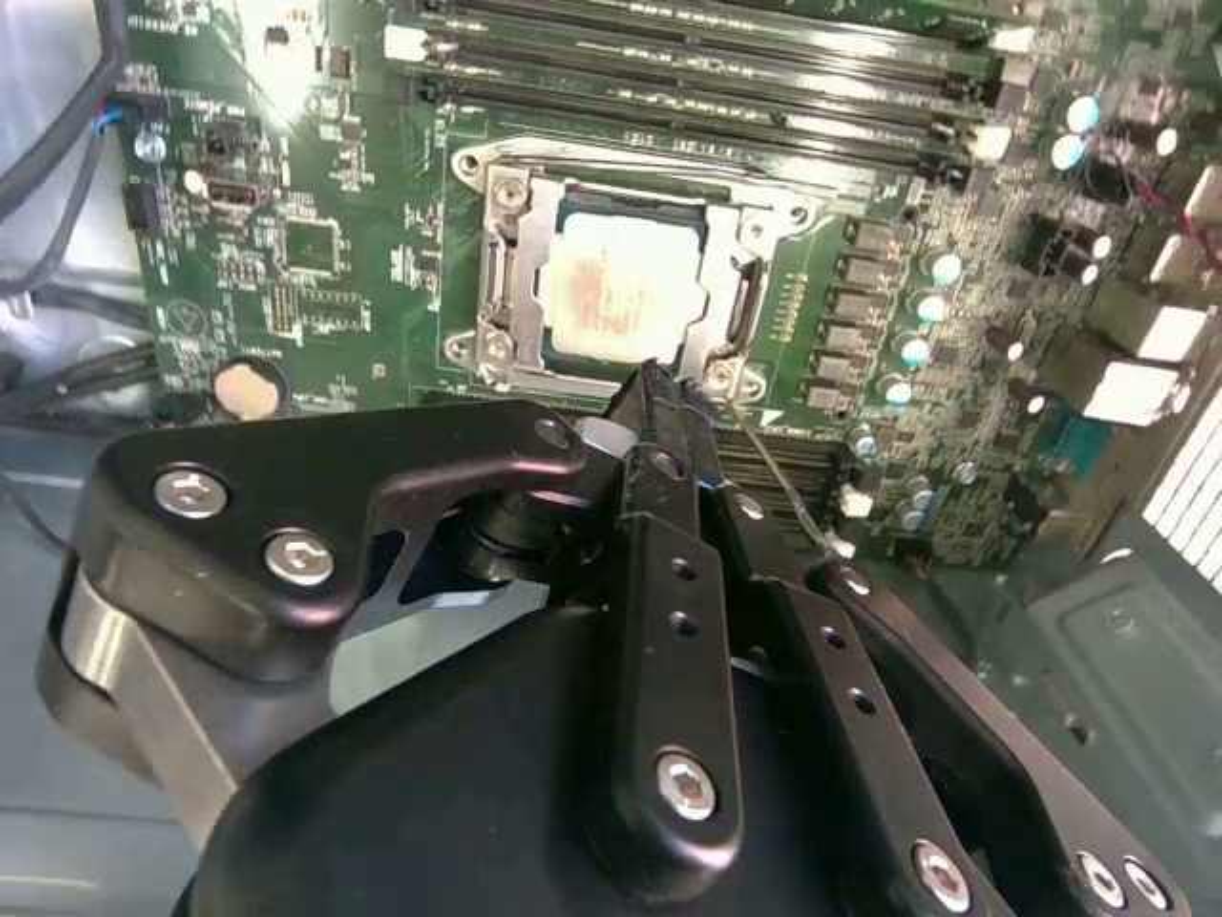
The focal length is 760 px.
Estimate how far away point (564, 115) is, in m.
0.201
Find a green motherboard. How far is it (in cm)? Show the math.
Position in the image: (396, 201)
Edge pixels: (146, 282), (1137, 282)
Apparent size = 1137 - 146 = 991 px
Physical size ≈ 29.3 cm
Distance = focal length * physical size / apparent size = 760 * 29.3 / 991 = 22.5 cm
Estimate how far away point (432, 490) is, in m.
0.091
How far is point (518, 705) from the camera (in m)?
0.071
